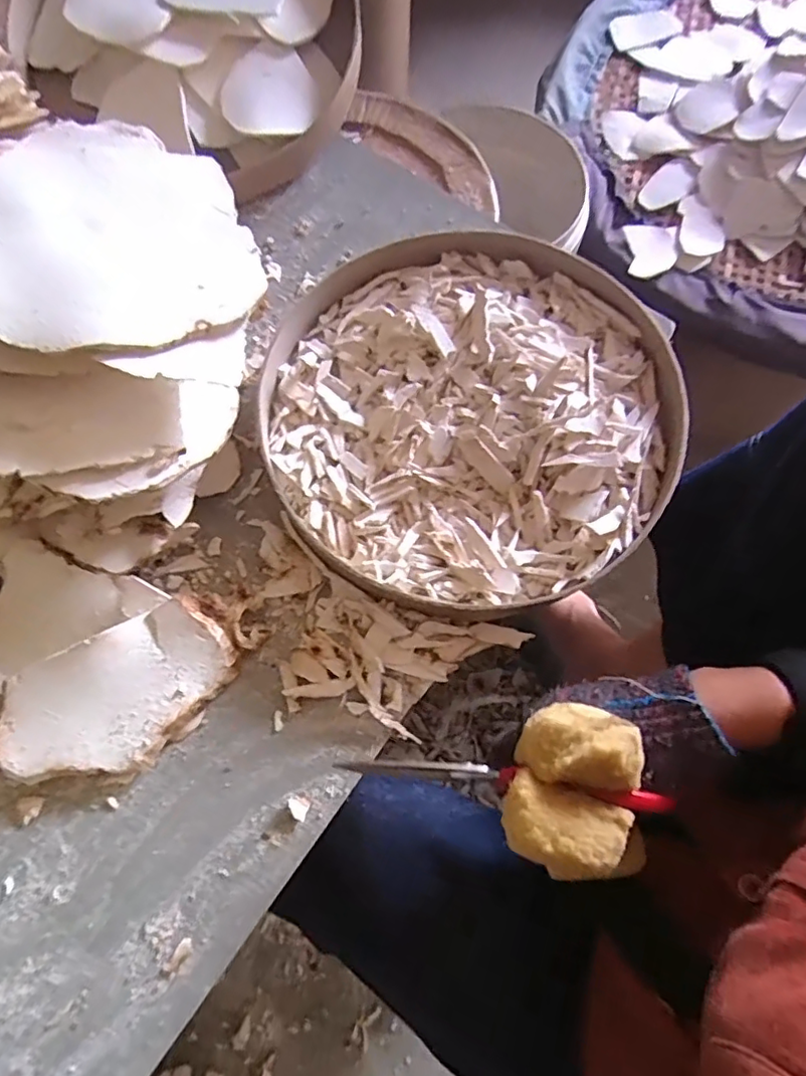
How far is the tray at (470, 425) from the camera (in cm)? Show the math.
Edges: (258, 425), (687, 425)
Real size ≈ 32.4 cm
Apparent size = 687 - 258 = 429 px
Focal length ≈ 590 px
Depth = focal length · real size / apparent size = 590 · 32.4 / 429 = 44.6 cm
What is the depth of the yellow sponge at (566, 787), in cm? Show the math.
Edges: (572, 703), (572, 882)
Real size ≈ 9.0 cm
Apparent size = 882 - 703 = 179 px
Depth = focal length · real size / apparent size = 590 · 9.0 / 179 = 29.7 cm
